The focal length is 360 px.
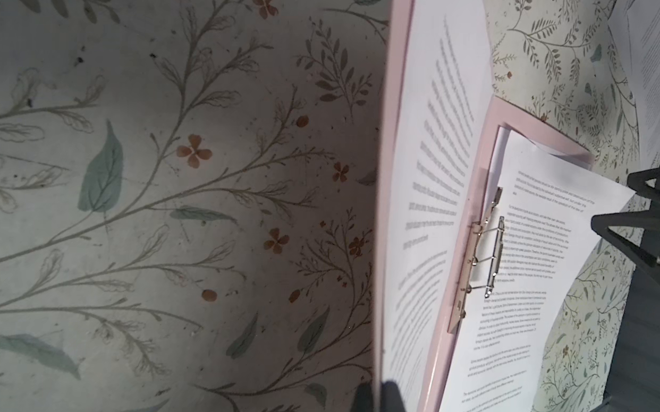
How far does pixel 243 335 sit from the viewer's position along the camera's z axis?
0.686 ft

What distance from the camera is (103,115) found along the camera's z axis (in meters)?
0.157

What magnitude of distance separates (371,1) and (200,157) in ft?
0.430

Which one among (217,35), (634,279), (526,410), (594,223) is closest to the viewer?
(217,35)

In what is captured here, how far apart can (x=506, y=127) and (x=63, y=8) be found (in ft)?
0.991

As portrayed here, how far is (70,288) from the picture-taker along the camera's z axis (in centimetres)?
16.4

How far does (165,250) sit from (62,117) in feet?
0.210

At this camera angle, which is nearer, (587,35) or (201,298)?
(201,298)

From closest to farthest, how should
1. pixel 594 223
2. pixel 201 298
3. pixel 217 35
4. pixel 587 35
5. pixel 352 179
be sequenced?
pixel 217 35 → pixel 201 298 → pixel 352 179 → pixel 594 223 → pixel 587 35

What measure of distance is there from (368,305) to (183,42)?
0.612 feet

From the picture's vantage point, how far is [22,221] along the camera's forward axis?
0.498ft

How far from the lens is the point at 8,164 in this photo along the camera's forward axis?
0.480 ft

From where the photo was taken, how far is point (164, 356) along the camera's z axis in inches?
7.44

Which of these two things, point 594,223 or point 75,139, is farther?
point 594,223

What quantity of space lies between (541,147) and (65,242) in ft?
1.247

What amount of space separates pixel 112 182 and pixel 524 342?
0.437m

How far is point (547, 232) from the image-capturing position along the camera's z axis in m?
0.383

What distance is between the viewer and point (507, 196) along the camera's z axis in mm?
320

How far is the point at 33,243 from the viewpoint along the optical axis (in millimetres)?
155

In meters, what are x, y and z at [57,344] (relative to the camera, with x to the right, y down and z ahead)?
(-0.111, 0.054, 0.165)

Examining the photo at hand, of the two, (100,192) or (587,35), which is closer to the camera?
(100,192)

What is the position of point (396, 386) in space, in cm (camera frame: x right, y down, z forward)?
(1.7, 4.3, 9.1)

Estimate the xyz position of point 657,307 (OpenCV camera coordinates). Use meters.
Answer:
(0.646, 0.189, 0.632)
